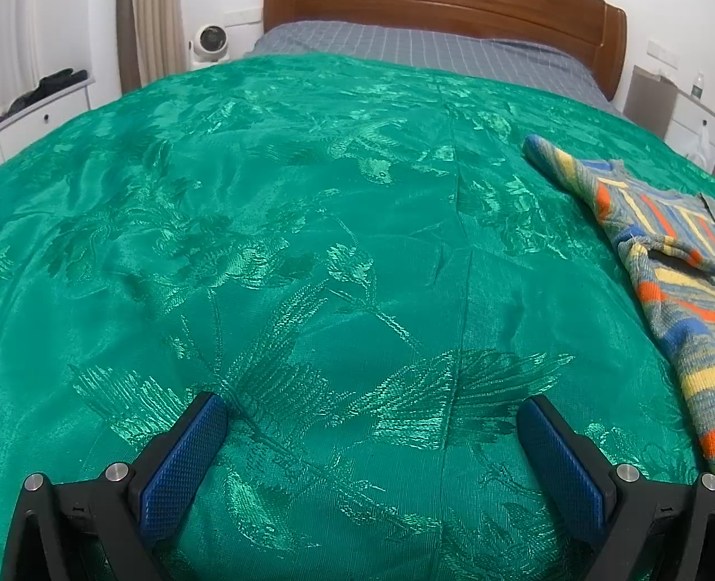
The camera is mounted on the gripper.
the surface at <607, 205> z distance from camera (inches): 6.4
the surface at <607, 205>–the surface at <656, 270> distance (inches): 2.2
the surface at <92, 155> depth estimate (inches): 8.7
the surface at <335, 449> z distance from camera (inches): 3.2
est. distance the surface at <335, 449> to the surface at <92, 155> (inches): 12.3
